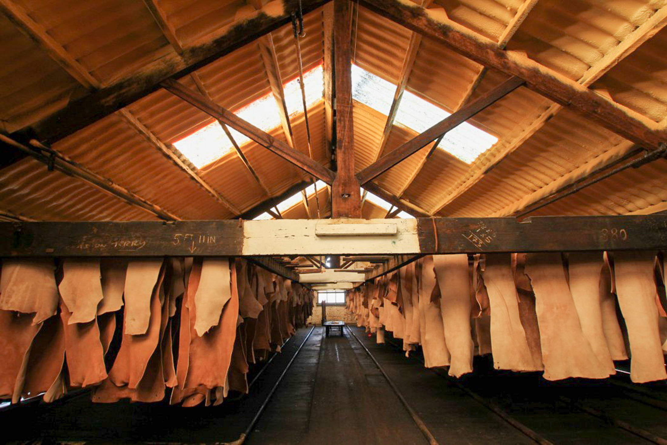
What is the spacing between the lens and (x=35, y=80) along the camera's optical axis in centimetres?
321

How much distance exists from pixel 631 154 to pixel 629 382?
12.9 ft

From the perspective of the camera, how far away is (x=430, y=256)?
317 centimetres

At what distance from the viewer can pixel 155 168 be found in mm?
5883

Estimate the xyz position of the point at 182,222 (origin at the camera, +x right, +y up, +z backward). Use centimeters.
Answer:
(-111, 0, -240)

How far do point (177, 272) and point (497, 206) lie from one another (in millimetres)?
6778

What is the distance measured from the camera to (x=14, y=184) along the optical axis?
4.40 meters

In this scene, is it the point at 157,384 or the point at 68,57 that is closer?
the point at 157,384

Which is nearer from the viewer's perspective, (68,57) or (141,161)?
(68,57)

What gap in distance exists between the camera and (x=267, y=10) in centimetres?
355

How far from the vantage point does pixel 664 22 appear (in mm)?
2783

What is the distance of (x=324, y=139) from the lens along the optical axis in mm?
8656

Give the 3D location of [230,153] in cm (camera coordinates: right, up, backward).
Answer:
(-215, 145, -680)

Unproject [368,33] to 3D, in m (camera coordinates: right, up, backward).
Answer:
(0.51, 2.78, -4.82)

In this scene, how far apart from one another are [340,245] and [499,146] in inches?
174

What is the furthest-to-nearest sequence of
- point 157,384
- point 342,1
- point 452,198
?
point 452,198, point 342,1, point 157,384

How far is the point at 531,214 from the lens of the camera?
696 centimetres

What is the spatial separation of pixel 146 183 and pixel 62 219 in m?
1.42

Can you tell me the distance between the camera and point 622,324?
3311 mm

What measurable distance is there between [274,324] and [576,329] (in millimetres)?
4442

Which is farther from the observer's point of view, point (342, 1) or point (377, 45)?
point (377, 45)

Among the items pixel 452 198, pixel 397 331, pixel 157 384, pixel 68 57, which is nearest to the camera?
pixel 157 384

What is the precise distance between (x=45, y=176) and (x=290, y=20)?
4.07m
